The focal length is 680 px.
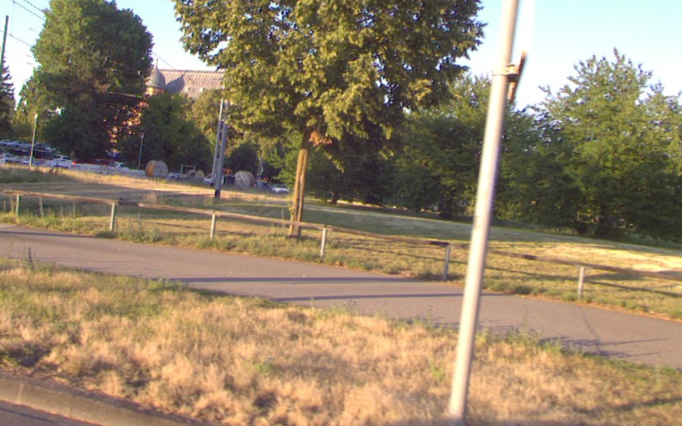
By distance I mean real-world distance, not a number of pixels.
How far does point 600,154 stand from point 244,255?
91.4 ft

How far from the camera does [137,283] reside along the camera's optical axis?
810cm

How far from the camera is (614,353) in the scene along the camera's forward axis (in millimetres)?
8116

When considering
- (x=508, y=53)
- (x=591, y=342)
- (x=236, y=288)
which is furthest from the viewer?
(x=236, y=288)

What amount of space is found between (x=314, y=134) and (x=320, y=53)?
69.3 inches

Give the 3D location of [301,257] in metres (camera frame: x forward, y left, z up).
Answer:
(12.83, 0.75, -0.80)

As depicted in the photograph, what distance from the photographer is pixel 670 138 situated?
35010 mm

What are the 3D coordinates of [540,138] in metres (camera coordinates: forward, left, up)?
(38.70, -11.14, 4.08)

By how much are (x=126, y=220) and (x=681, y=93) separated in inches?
1242

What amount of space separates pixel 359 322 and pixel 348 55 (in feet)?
24.4

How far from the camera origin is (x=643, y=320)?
35.2ft

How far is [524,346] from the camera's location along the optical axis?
758cm

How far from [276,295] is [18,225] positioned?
7.74m

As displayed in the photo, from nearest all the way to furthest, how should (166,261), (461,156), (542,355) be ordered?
(542,355)
(166,261)
(461,156)

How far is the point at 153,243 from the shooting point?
527 inches

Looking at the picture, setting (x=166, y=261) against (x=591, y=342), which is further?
(x=166, y=261)

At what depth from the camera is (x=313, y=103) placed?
1429 centimetres

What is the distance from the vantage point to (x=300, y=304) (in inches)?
341

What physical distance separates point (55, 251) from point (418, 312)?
18.9ft

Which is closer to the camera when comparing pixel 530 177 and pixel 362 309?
pixel 362 309

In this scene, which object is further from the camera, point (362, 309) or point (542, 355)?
point (362, 309)

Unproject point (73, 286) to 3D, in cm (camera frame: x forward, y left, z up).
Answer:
(727, 294, -78)

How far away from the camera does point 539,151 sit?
127 ft
